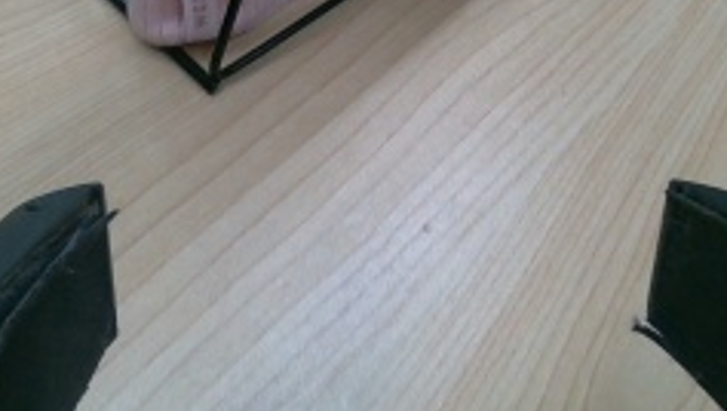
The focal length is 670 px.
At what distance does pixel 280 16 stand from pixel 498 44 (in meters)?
0.075

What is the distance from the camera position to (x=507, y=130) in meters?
0.212

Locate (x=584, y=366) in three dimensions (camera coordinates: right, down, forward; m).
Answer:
(0.056, 0.041, 0.176)

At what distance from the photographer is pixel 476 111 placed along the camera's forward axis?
214mm

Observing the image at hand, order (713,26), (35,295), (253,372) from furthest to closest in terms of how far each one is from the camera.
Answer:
(713,26), (253,372), (35,295)

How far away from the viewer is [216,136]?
200 millimetres

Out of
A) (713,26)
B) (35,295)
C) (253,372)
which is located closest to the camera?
(35,295)

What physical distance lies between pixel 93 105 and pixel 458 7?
12.9 cm

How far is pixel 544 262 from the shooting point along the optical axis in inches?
7.48

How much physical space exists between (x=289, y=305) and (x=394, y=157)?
0.056 meters

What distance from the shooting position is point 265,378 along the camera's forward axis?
0.166 metres

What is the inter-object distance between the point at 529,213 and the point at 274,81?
8.9 cm

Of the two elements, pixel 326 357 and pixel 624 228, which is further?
pixel 624 228

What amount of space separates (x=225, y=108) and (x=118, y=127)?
0.033 metres

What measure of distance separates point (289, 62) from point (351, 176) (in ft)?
0.156

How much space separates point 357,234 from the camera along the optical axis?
0.188m

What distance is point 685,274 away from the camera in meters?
0.095

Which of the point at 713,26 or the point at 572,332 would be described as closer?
the point at 572,332

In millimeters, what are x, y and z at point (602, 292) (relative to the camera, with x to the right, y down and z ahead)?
(64, 24, 187)

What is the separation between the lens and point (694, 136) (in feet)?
0.714

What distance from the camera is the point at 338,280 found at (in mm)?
181

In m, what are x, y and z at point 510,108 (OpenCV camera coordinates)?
(0.046, -0.031, 0.216)

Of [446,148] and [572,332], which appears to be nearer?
[572,332]
